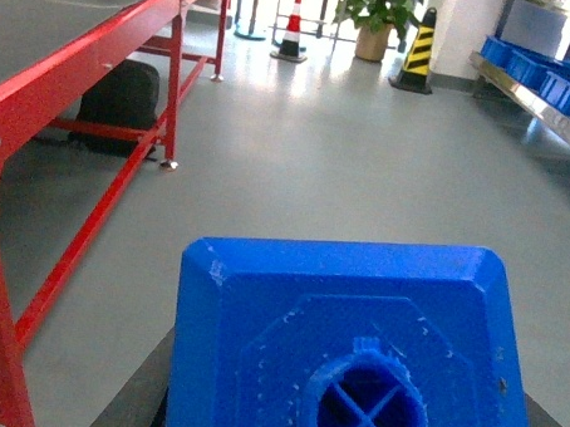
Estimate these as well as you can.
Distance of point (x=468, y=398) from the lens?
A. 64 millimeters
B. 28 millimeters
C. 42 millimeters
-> A.
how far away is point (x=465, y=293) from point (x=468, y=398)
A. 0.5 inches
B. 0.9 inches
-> A.
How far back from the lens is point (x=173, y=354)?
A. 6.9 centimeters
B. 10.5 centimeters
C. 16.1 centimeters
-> A.
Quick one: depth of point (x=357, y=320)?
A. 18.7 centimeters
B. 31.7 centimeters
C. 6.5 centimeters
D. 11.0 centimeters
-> C.
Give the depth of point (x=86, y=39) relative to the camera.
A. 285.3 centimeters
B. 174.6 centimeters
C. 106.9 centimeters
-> C.
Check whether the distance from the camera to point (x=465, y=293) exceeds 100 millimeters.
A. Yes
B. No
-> B.
